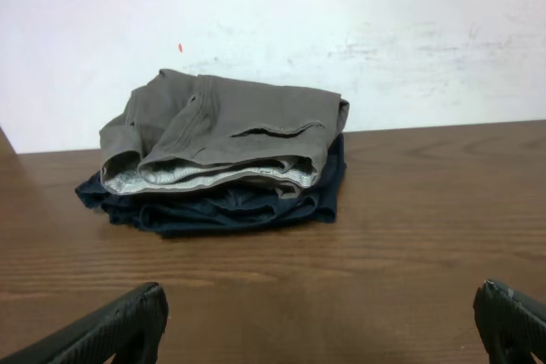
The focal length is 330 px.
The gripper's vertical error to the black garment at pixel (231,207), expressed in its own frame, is 0.105 m down.
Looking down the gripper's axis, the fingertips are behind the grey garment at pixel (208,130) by 0.335 m.
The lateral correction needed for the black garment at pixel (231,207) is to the left.
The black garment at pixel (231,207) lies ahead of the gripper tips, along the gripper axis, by 0.230 m.
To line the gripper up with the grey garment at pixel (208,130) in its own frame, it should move 0.146 m left and 0.053 m down.
